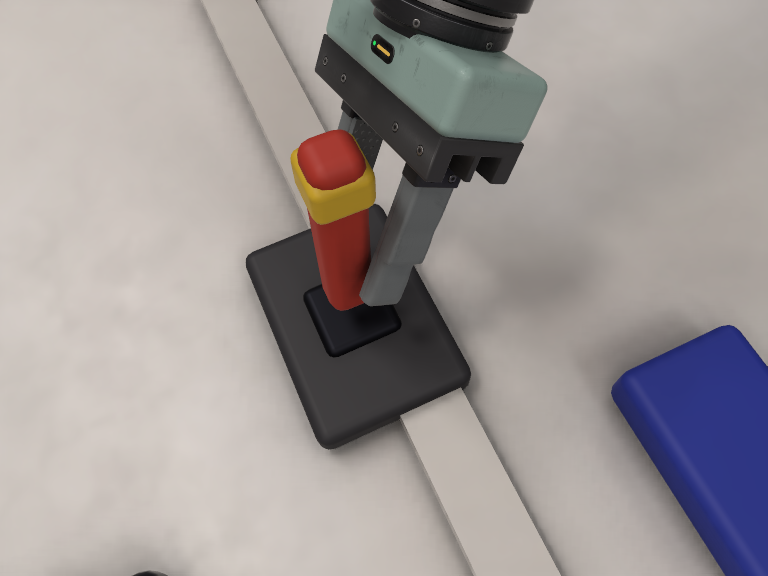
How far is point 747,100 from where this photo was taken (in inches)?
19.38

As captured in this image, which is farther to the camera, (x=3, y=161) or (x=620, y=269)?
(x=3, y=161)

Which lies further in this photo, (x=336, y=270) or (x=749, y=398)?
(x=749, y=398)

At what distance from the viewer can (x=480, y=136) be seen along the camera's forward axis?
0.863 ft

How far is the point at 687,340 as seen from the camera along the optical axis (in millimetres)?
410

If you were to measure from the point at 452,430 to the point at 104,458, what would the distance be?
0.690ft

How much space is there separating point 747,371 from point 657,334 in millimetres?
60

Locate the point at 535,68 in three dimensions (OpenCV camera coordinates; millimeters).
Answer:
(120, -174, 515)

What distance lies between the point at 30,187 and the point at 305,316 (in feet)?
0.817

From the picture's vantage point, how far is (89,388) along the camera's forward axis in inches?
16.27

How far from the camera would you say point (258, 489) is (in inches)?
15.01

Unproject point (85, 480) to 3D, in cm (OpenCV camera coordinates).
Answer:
(-17.8, 11.5, 38.8)

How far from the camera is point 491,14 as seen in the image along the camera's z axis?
0.259 metres

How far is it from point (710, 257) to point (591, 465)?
6.59 inches

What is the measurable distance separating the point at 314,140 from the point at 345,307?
12.1cm

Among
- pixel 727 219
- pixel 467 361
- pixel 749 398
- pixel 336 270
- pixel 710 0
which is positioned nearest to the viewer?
pixel 336 270

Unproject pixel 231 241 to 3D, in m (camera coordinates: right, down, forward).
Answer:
(-0.107, -0.033, 0.457)

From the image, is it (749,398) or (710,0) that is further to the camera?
(710,0)

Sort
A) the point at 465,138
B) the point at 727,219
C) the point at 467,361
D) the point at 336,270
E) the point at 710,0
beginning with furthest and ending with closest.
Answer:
the point at 710,0 > the point at 727,219 > the point at 467,361 > the point at 336,270 > the point at 465,138

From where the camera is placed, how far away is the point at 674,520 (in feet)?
1.194

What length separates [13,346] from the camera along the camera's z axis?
0.429 metres

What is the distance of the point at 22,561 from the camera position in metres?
0.369

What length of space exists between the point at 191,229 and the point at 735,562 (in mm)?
387
